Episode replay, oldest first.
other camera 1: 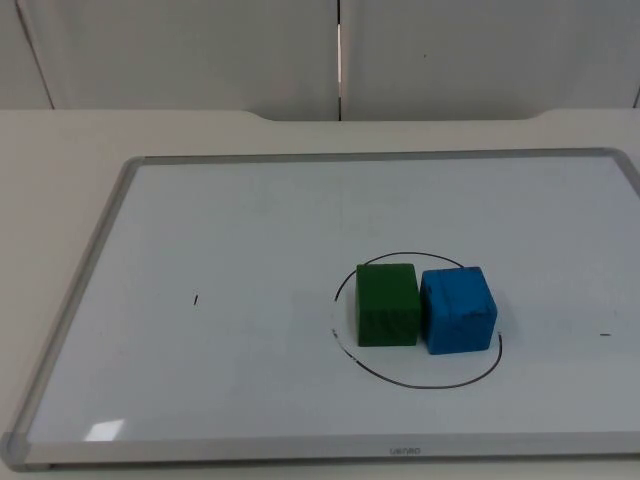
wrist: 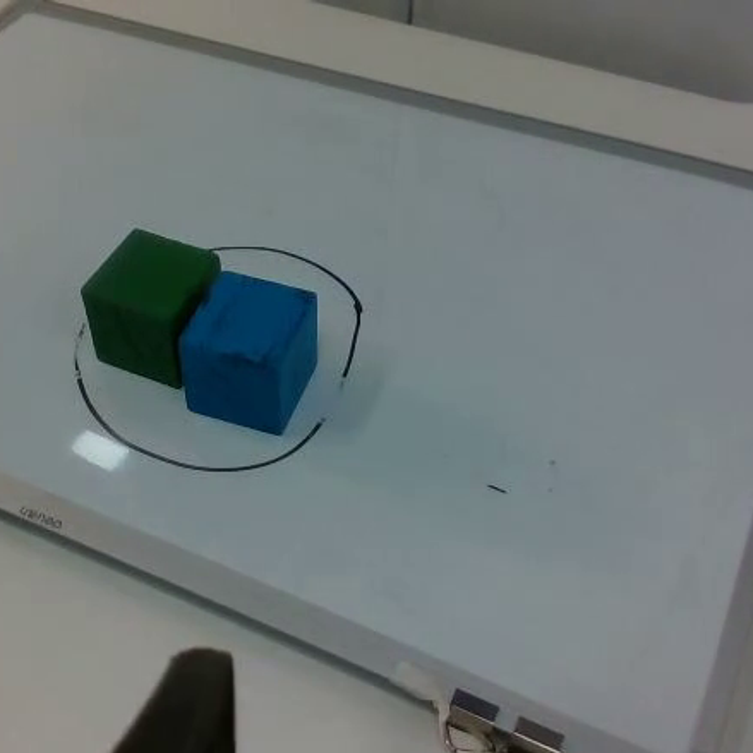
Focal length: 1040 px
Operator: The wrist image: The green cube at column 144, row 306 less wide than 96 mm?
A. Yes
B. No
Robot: A
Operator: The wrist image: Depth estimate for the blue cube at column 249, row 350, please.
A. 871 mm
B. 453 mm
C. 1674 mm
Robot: B
